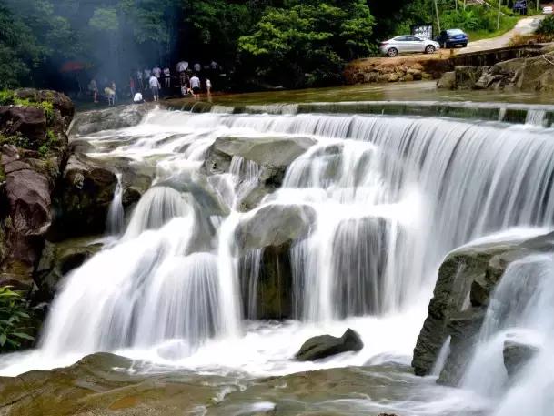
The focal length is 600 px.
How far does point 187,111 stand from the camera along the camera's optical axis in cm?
1954

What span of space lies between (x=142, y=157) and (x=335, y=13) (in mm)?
15854

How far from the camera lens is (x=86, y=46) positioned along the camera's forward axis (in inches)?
1099

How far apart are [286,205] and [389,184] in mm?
2001

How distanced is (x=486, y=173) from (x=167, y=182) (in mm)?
6231

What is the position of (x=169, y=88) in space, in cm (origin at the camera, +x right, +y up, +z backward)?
(-553, 614, -3102)

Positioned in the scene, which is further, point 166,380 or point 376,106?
point 376,106

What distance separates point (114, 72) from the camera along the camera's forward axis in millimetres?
30544

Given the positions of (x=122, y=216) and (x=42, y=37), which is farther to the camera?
(x=42, y=37)

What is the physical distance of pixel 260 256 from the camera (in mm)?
9820

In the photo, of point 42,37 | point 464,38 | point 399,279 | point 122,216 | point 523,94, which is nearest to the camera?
point 399,279

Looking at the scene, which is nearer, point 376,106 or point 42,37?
point 376,106

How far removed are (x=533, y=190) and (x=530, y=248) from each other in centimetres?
190

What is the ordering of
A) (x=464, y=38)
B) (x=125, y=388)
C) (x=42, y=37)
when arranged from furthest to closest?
(x=464, y=38) → (x=42, y=37) → (x=125, y=388)

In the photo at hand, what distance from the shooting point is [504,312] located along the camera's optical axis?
6189mm

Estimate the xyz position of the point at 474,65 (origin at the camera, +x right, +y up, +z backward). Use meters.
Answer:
(7.39, 5.34, -22.55)

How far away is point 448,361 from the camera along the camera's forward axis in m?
6.60

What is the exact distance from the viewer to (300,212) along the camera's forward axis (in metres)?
10.4

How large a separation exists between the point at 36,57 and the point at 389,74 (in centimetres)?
1467

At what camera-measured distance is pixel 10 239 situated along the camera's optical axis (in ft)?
36.0

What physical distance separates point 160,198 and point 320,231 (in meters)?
3.32

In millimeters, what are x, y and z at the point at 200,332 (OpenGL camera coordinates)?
(-1190, -1940, -9372)

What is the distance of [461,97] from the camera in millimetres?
14713
